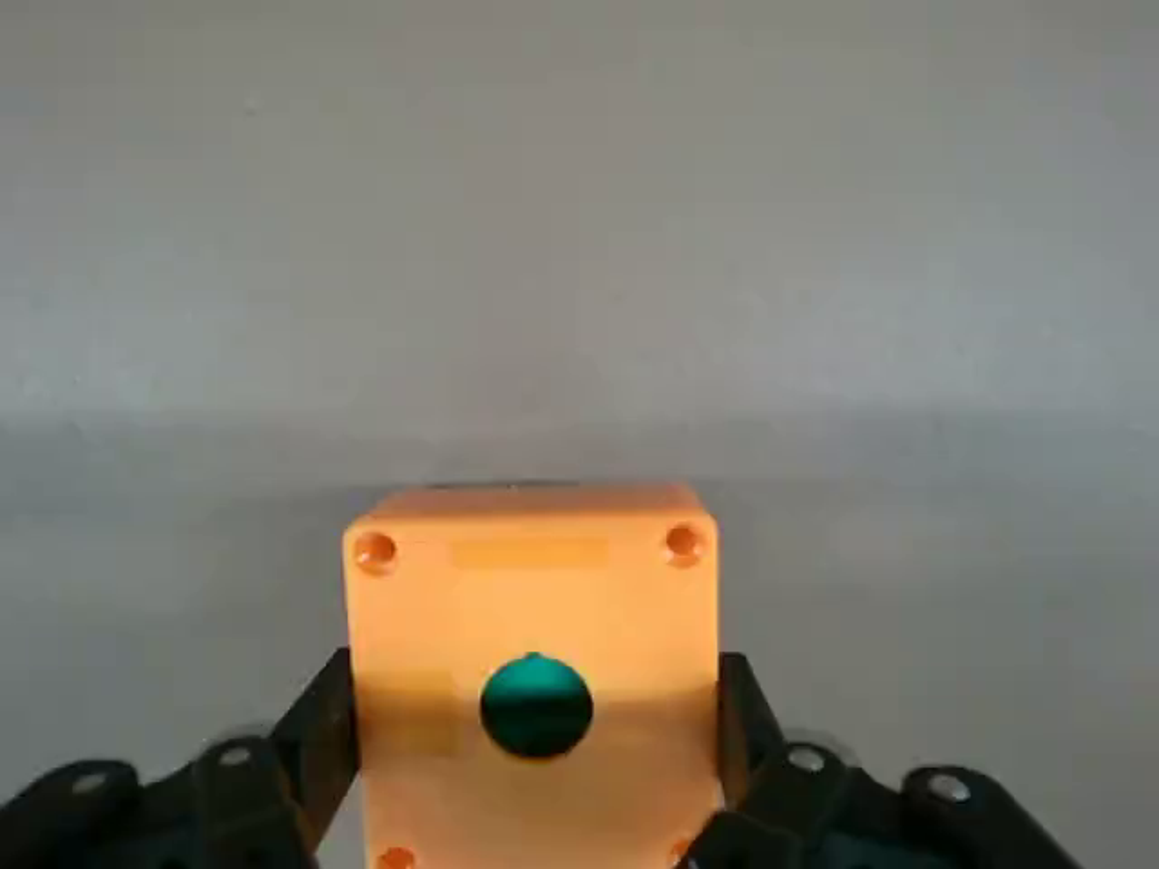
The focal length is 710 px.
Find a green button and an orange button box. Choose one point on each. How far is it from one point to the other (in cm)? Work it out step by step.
Green button: pixel (536, 705), depth ≈ 13.7 cm
Orange button box: pixel (533, 652), depth ≈ 13.4 cm
Offset across the image ≈ 1.1 cm
Depth offset = 13.7 - 13.4 = 0.3 cm
Total distance = √(offset across the image² + depth offset²) = √(1.1² + 0.3²) = 1.1 cm
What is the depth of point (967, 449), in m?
0.22
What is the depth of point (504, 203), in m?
0.21
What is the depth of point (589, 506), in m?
0.15
